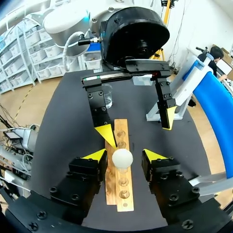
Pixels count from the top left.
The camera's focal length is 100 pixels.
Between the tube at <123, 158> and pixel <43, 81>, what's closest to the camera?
Should be the tube at <123, 158>.
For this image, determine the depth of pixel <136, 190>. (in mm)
Depth: 241 millimeters.
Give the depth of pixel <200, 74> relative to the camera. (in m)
I'd say 0.14 meters.
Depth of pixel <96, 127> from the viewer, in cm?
Roughly 12 centimeters from the viewpoint.
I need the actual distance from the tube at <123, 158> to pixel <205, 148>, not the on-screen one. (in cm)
My estimate is 160 centimeters.
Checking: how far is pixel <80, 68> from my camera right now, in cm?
Maybe 175 centimeters.
